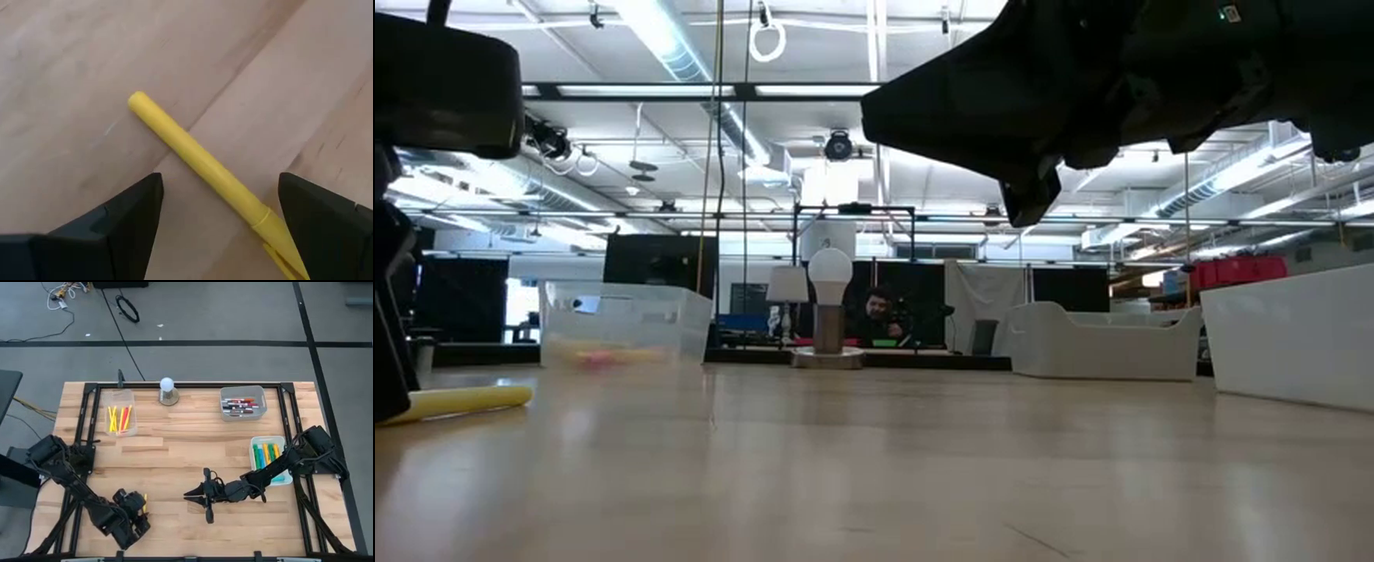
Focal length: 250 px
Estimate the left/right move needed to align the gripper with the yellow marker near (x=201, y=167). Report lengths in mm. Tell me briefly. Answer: Close to 9 millimetres left.
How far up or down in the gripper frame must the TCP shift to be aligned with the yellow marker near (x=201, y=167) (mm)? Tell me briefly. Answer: Go 10 millimetres up.
